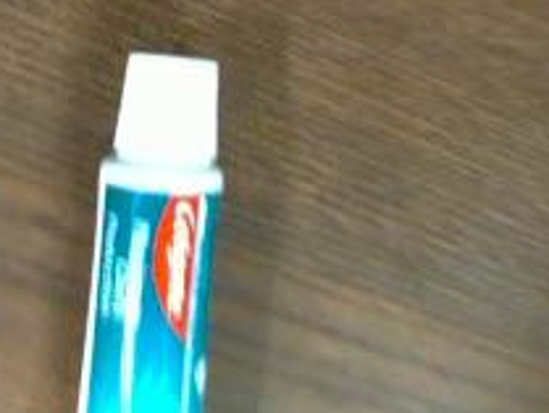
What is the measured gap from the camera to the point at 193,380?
153 millimetres

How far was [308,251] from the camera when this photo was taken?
0.17m

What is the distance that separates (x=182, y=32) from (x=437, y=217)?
63 mm

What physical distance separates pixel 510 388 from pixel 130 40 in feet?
0.34

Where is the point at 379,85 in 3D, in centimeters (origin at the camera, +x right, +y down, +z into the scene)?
(2.1, -2.4, 17.1)

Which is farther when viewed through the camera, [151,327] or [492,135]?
[492,135]

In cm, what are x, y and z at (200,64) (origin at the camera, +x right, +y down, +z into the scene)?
(-1.3, -2.5, 14.9)

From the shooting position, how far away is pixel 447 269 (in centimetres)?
17.6

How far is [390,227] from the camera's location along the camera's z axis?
0.17 meters

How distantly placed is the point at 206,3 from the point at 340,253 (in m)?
0.06

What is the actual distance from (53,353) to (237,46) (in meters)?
0.07

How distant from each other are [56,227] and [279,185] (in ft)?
0.15

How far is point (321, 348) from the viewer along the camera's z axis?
0.572 ft

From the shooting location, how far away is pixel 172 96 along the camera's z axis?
0.482 ft

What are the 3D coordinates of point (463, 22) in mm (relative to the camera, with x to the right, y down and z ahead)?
(38, -37, 171)

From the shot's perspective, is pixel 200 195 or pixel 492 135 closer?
pixel 200 195

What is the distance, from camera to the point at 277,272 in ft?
0.56

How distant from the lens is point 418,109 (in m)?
0.17

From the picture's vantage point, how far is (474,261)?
176 mm

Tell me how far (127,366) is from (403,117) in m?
0.07
